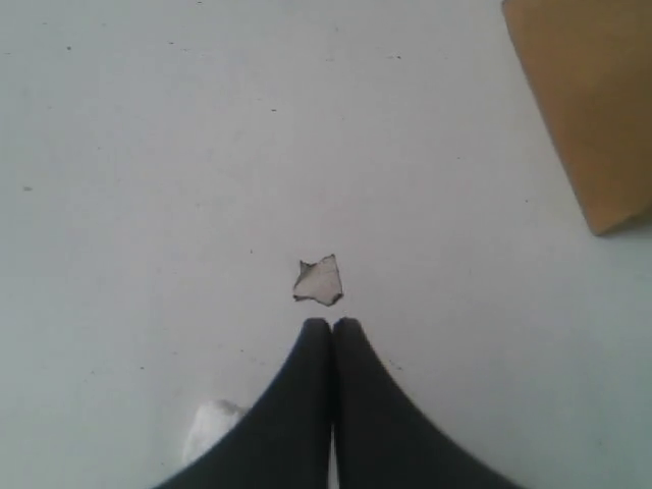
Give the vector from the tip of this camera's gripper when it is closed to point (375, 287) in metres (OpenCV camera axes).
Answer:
(0.020, -0.003, 0.097)

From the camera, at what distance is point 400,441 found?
6.9 centimetres

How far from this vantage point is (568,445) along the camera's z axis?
20.9 cm

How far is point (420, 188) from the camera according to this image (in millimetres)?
240

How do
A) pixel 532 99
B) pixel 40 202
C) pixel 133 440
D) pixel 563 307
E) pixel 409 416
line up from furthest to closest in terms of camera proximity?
pixel 532 99, pixel 563 307, pixel 40 202, pixel 133 440, pixel 409 416

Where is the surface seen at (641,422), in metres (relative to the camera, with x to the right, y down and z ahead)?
(0.137, 0.087, 0.219)

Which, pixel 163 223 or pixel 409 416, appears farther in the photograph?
pixel 163 223

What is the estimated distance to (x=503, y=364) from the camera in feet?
0.708

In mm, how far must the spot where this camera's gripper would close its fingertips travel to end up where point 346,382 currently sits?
33

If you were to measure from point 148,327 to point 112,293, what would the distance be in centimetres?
1.9

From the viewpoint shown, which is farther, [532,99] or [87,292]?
[532,99]

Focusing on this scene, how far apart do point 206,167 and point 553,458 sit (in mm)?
188

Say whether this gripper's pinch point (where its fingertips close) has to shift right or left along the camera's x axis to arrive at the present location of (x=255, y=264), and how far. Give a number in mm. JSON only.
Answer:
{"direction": "left", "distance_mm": 31}

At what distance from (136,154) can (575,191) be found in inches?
8.21

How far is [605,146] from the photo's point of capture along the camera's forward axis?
224 mm

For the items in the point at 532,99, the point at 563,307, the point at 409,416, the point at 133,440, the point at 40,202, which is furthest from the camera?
the point at 532,99

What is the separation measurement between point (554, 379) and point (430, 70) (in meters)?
0.162

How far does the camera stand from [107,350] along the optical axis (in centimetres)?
18.6

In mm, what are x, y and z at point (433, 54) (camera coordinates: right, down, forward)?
(59, -90, 272)

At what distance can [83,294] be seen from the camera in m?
0.191

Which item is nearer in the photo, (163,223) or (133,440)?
(133,440)

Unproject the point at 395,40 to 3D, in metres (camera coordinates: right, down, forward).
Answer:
(0.038, -0.097, 0.270)

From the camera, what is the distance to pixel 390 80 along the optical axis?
0.260 m

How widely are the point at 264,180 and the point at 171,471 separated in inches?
4.66

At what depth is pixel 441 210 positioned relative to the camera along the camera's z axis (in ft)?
0.779

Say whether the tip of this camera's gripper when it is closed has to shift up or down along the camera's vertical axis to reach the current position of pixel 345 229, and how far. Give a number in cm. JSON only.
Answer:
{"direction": "up", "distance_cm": 2.8}

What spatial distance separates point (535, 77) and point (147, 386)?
23.4cm
